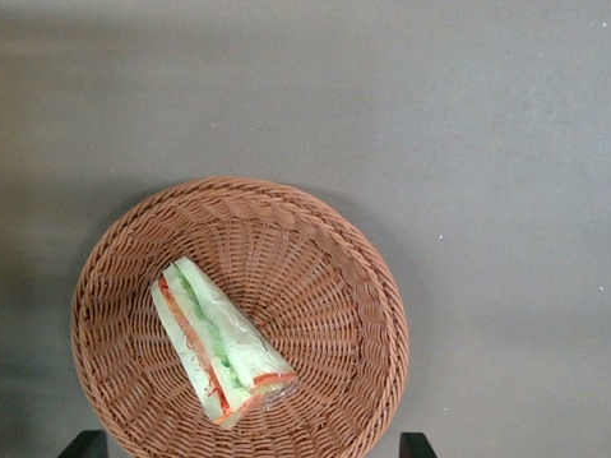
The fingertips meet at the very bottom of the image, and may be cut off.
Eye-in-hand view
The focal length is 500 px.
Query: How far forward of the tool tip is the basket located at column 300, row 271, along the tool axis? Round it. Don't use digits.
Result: eleven inches
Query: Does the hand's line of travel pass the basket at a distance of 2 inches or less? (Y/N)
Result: Y
